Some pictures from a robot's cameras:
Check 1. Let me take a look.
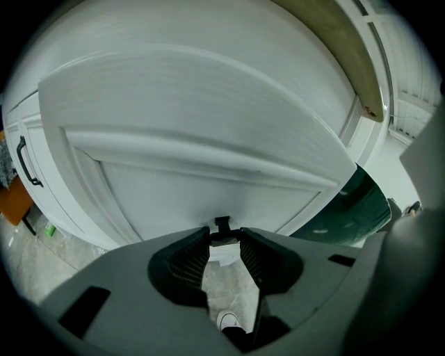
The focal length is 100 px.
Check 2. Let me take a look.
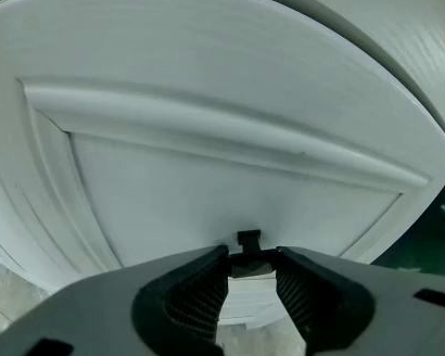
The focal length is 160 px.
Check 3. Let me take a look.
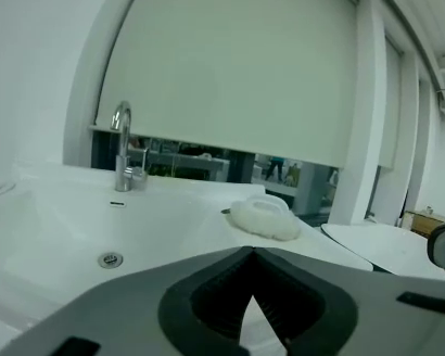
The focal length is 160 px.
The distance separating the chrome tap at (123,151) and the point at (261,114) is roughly 640 mm.
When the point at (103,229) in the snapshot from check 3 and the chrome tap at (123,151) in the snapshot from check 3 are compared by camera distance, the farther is the chrome tap at (123,151) in the snapshot from check 3.
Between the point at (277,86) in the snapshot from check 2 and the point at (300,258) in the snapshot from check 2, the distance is 82 mm.
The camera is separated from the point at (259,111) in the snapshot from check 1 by 53 mm.
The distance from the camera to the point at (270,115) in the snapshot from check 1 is 56 mm.
